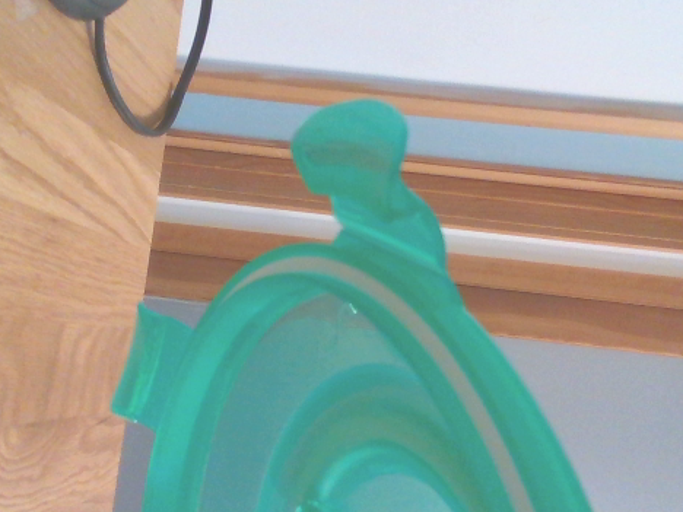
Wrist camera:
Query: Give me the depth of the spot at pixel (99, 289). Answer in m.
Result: Maybe 0.492 m.
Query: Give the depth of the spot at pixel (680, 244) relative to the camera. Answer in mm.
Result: Estimated at 1607 mm.
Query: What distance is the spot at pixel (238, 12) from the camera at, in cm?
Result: I'd estimate 82.8 cm.
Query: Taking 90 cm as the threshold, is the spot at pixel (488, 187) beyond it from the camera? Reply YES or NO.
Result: YES.
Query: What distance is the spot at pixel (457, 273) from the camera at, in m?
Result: The spot at pixel (457, 273) sits about 1.841 m away.
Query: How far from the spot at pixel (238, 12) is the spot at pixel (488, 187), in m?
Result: They're about 0.943 m apart.
